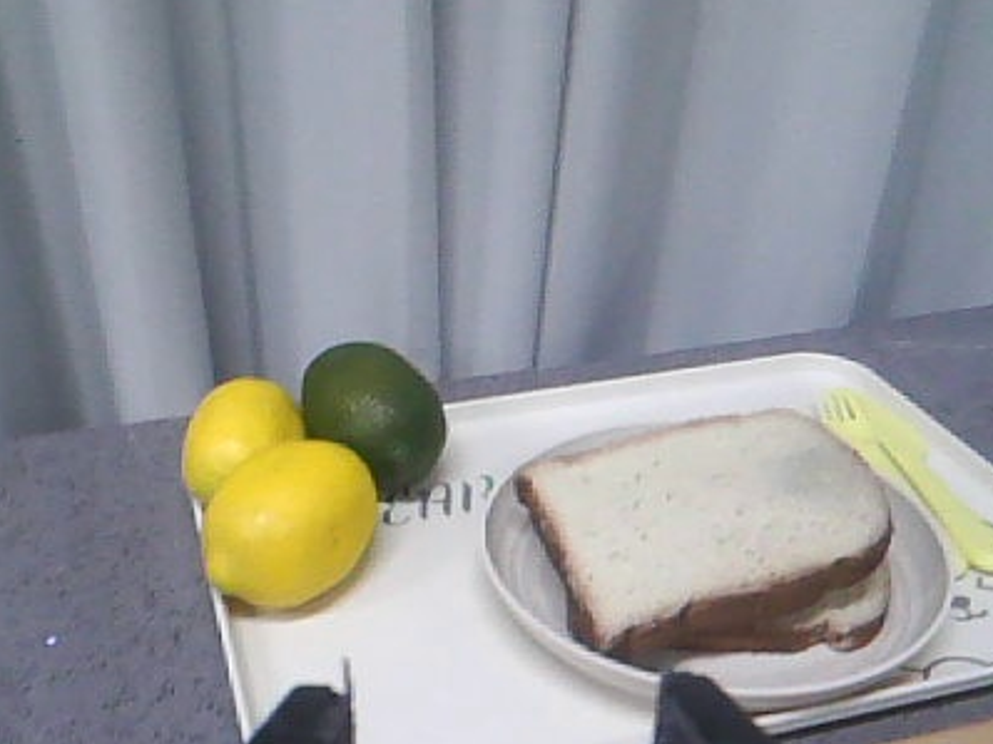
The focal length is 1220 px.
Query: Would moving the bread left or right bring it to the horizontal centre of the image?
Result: left
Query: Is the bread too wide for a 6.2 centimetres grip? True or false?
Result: True
